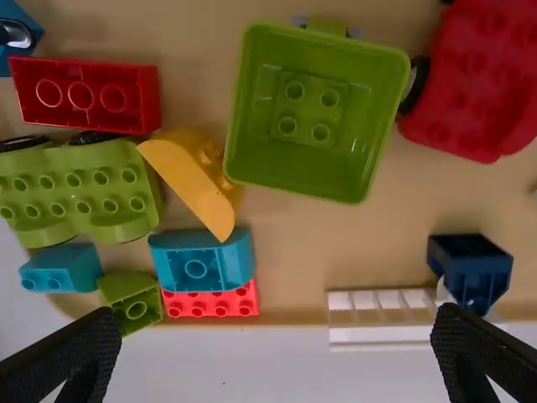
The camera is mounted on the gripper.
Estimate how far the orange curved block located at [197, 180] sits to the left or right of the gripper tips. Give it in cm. Left 3.9 cm
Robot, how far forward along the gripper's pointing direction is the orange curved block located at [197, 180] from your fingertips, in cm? 8.1 cm
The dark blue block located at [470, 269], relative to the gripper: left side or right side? Right
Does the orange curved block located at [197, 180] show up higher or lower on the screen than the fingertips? Higher
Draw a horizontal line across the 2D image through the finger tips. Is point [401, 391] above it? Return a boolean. False
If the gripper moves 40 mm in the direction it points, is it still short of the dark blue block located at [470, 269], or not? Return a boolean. True
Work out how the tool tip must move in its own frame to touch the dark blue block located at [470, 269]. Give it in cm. Right 10.2 cm, then down 3.3 cm, then forward 6.9 cm
